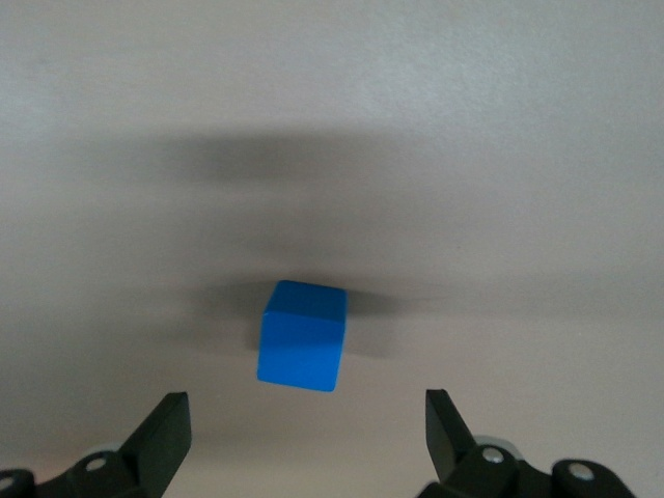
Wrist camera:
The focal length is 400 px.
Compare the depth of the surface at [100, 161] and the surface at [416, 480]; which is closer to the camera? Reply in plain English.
Comparing the surface at [100, 161] and the surface at [416, 480], the smaller distance from the camera belongs to the surface at [100, 161].
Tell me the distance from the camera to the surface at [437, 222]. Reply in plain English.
Looking through the camera, the surface at [437, 222] is about 0.26 m away.
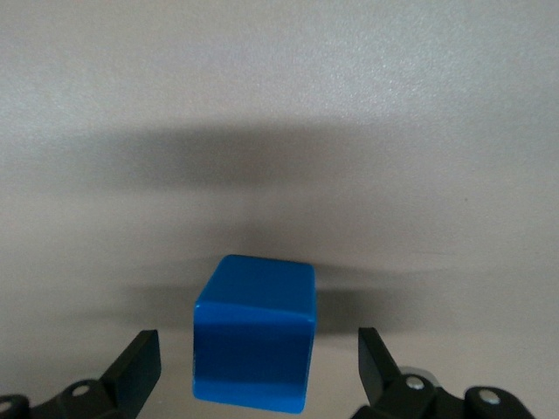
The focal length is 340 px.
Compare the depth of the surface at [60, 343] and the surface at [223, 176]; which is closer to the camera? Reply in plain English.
Comparing the surface at [60, 343] and the surface at [223, 176], the smaller distance from the camera belongs to the surface at [223, 176].
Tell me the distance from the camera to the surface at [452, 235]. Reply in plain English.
Looking through the camera, the surface at [452, 235] is about 0.17 m away.
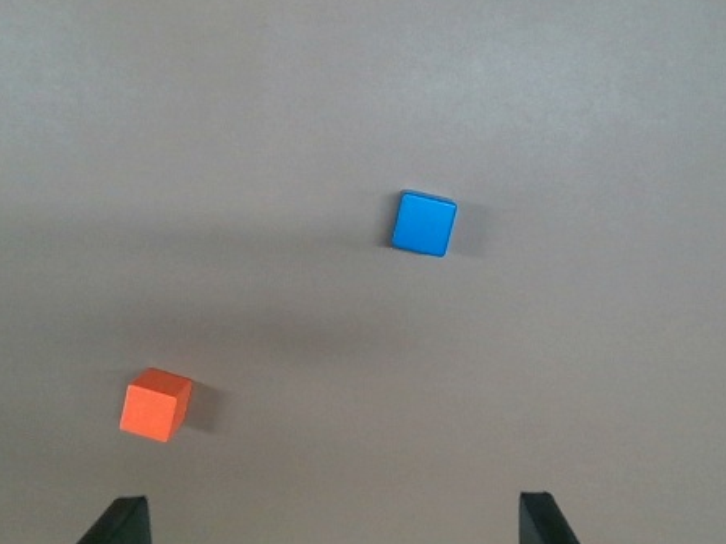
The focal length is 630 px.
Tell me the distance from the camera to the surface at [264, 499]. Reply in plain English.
Looking through the camera, the surface at [264, 499] is about 0.68 m away.
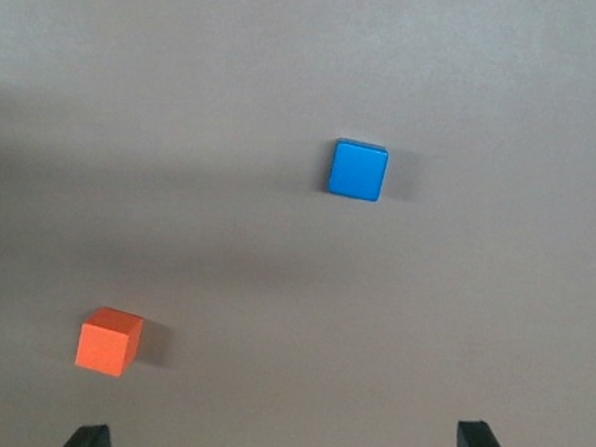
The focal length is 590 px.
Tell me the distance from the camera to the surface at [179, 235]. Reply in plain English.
Looking through the camera, the surface at [179, 235] is about 0.64 m away.
